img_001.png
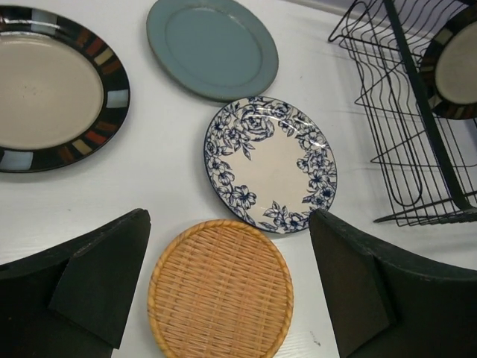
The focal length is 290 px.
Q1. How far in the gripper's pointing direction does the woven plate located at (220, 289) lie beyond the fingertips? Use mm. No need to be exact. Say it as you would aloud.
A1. Thirty-nine millimetres.

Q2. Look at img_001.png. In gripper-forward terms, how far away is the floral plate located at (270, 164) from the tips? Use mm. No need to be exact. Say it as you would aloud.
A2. Two hundred seventeen millimetres.

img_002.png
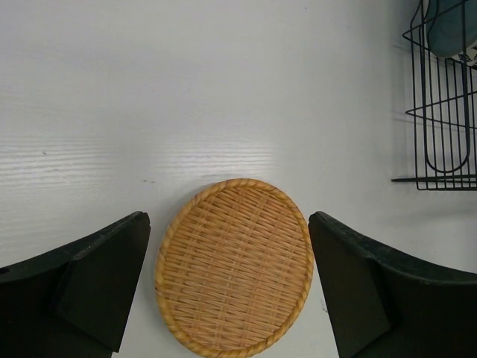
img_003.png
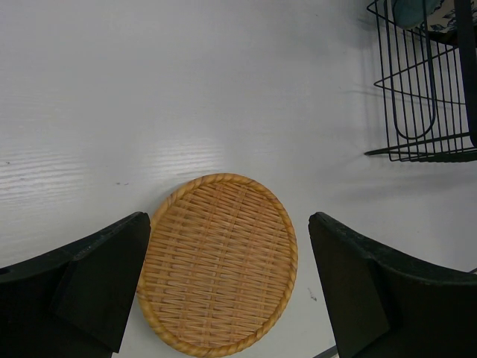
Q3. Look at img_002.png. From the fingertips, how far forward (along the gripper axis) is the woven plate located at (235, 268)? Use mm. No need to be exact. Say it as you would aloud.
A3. Thirty-five millimetres.

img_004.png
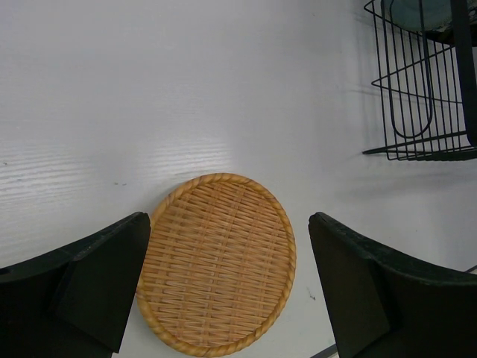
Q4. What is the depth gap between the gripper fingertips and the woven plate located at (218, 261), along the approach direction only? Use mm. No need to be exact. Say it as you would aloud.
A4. Forty-one millimetres.

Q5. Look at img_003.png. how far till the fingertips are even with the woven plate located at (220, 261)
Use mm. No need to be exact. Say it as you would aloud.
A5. Forty-one millimetres.

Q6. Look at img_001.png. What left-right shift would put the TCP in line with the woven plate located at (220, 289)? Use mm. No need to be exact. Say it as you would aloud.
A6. Left eighteen millimetres.

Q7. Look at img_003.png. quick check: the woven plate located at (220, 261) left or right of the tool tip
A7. Left.

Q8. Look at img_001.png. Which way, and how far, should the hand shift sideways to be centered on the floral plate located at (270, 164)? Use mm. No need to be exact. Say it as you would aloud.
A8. Right fifty-two millimetres.

